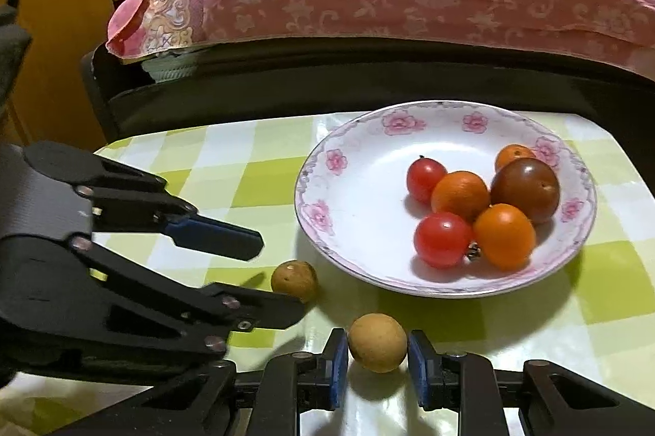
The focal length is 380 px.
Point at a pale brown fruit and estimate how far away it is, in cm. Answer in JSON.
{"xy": [378, 342], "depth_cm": 13.2}
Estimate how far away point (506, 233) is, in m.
0.181
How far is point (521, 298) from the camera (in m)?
0.193
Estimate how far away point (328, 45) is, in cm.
30.5
